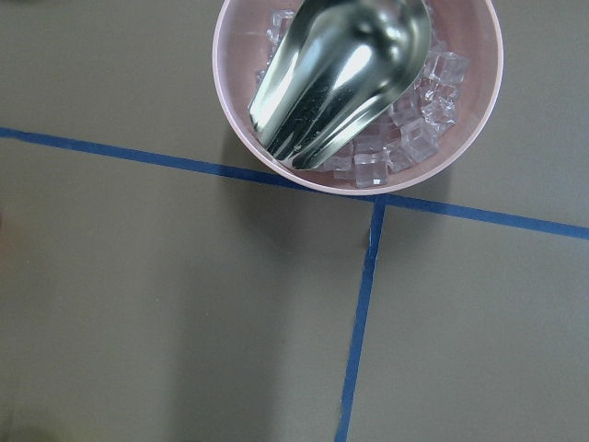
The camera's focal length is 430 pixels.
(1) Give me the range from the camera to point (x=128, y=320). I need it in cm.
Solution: around 37.5 cm
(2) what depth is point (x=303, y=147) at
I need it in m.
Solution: around 0.321 m
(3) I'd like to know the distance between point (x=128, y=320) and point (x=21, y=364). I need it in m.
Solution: around 0.102 m
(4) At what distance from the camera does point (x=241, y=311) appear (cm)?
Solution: around 37.2 cm
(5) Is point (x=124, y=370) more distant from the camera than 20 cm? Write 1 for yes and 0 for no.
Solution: 1
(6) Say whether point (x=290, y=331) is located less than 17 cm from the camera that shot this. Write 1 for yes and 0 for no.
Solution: 0
